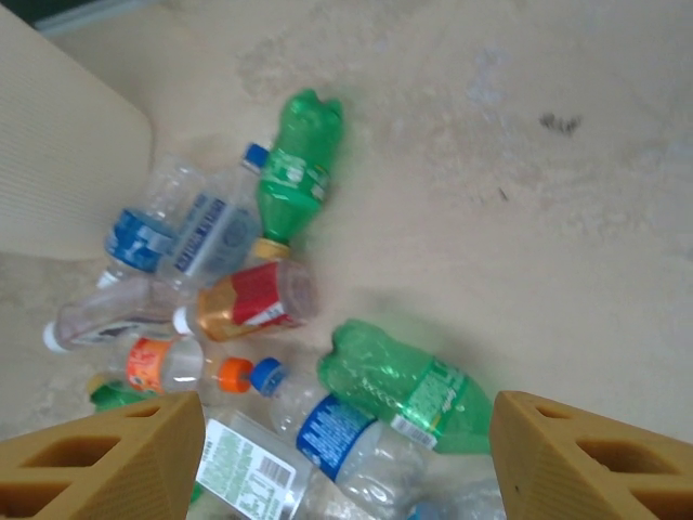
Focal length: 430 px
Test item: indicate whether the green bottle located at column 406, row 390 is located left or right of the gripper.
Right, no doubt.

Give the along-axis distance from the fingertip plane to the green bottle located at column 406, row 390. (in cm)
Close to 15.2 centimetres.

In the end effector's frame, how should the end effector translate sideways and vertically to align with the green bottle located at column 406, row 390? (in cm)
Shift 4.0 centimetres to the right and 14.0 centimetres down.

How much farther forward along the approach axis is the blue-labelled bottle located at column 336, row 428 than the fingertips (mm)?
152 millimetres along the approach axis.

